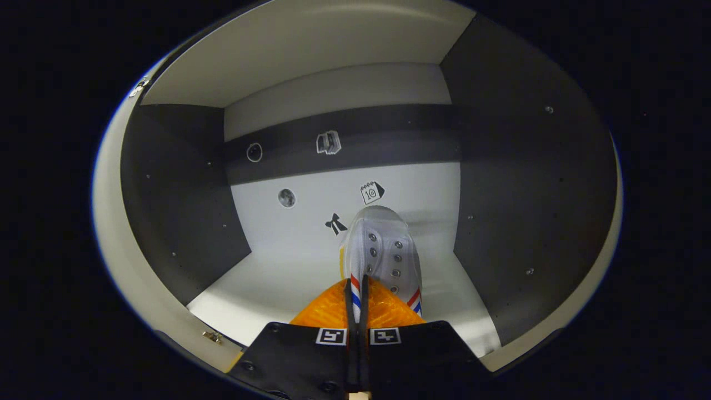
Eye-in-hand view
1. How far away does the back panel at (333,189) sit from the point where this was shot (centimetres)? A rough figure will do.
31 centimetres.
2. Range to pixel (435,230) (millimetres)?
314 millimetres.
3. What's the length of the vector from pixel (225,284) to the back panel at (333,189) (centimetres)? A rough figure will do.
32 centimetres.
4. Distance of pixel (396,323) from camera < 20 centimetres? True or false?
True.
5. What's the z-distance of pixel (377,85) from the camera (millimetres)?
242 millimetres.
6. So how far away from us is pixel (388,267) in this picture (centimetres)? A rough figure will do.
14 centimetres.
